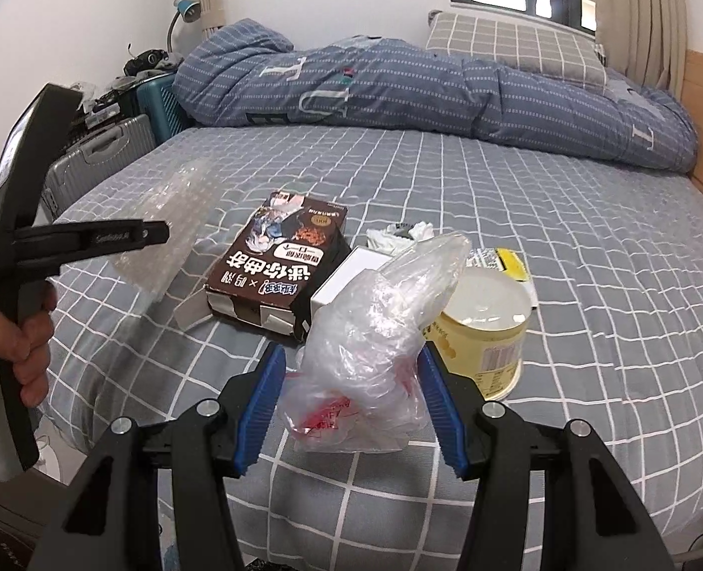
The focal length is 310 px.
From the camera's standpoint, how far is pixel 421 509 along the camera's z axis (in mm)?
141

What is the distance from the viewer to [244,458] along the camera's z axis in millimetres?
62

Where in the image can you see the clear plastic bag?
[377,328]

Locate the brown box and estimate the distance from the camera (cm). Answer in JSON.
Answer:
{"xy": [277, 258], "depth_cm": 25.6}

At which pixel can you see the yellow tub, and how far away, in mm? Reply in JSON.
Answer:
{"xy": [487, 328], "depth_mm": 157}

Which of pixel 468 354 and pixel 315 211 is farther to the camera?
pixel 315 211

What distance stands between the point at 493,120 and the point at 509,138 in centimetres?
6.6

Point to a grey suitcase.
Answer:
(97, 158)

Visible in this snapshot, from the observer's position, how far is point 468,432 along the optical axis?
0.219ft

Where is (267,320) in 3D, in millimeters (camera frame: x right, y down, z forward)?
(-66, 28, 236)

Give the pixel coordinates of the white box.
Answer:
(347, 273)

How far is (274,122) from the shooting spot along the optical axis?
829 millimetres

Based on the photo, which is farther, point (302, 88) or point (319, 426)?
point (302, 88)

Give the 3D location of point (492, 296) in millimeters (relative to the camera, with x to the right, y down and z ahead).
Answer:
(87, 7, 177)

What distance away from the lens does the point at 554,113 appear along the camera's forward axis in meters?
0.568

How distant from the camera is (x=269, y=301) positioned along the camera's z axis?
0.743 feet

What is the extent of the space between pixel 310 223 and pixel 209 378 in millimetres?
170

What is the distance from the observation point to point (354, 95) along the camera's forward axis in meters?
0.694

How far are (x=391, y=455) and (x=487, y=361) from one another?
0.081 m

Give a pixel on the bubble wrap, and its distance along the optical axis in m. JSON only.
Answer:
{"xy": [183, 231], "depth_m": 0.236}

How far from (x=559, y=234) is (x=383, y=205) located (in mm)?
253

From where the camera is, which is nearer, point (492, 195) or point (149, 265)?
point (149, 265)

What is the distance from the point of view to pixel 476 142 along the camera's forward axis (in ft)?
2.235
